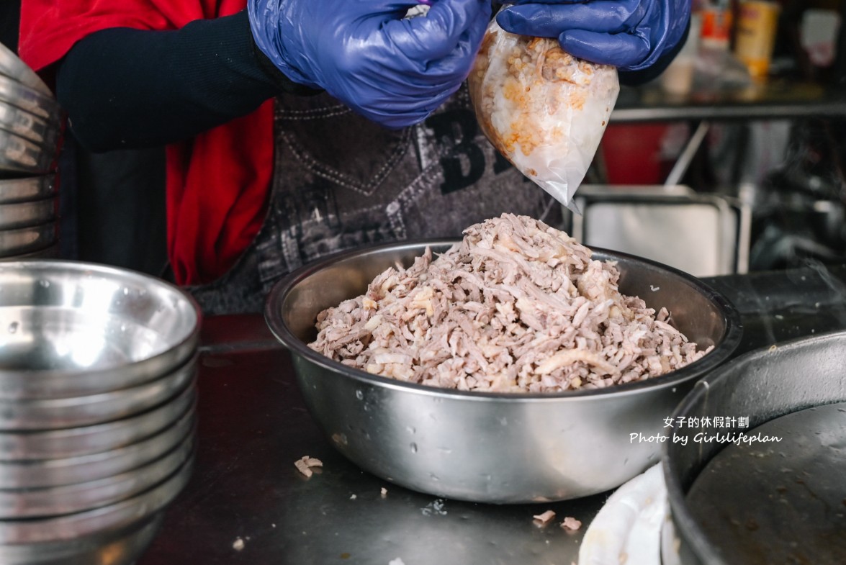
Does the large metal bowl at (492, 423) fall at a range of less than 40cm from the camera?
no
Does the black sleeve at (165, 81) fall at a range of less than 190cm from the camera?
yes
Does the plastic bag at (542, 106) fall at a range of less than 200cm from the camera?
yes
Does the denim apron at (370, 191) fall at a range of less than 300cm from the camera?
yes
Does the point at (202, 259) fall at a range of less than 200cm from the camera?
yes
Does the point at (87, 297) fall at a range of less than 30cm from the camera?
no
